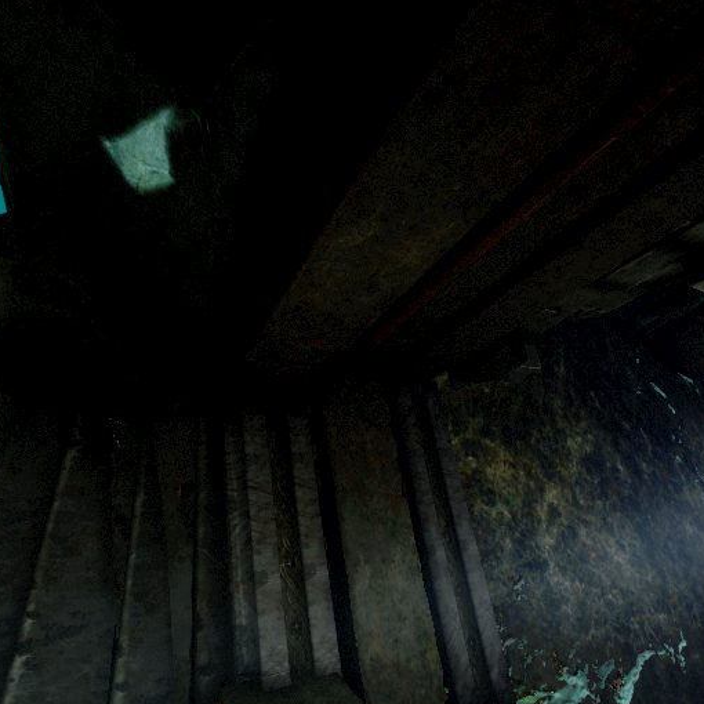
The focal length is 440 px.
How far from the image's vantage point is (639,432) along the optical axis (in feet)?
17.8

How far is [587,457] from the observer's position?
466cm

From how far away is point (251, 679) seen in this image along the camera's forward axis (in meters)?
2.38

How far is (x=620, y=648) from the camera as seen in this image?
3.69m

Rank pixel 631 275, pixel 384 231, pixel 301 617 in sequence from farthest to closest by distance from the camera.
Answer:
pixel 631 275 > pixel 301 617 > pixel 384 231

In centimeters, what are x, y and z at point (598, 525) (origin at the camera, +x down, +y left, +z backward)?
(165, -232, -424)

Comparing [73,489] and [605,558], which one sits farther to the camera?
[605,558]

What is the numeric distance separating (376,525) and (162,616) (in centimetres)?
154

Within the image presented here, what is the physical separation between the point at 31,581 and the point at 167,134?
3.11 meters

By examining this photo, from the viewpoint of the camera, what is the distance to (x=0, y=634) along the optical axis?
2.69 metres

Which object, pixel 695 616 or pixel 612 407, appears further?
pixel 612 407

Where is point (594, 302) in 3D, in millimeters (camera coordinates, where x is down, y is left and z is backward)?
(-383, -1952, -3776)

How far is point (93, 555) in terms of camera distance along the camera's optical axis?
2.92 metres

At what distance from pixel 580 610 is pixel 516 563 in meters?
0.70

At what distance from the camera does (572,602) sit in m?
3.66

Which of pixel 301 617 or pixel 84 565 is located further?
pixel 84 565

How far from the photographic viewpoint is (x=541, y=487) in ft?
13.5

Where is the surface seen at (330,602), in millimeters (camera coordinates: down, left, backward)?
(1574, 140, -2659)

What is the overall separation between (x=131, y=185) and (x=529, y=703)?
424 cm

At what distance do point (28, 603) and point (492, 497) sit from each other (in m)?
3.54

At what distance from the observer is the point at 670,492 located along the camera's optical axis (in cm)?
514

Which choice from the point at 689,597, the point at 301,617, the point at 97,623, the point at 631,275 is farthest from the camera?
the point at 689,597

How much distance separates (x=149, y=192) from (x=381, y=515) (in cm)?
251
